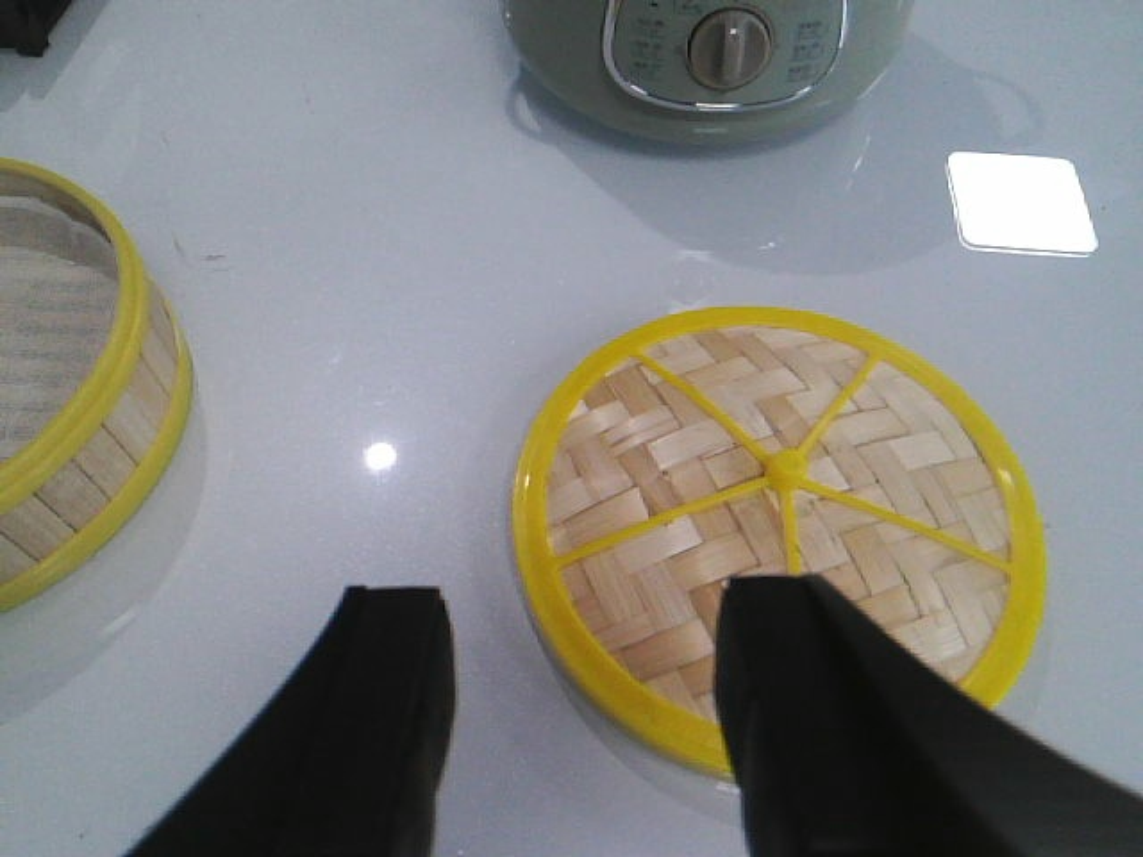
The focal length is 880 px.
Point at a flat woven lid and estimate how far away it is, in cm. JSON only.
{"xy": [775, 516], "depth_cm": 34.8}
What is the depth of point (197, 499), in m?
0.392
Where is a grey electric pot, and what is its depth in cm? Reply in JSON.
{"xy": [724, 54], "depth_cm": 43.4}
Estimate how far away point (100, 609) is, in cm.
36.4
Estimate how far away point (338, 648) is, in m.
0.096
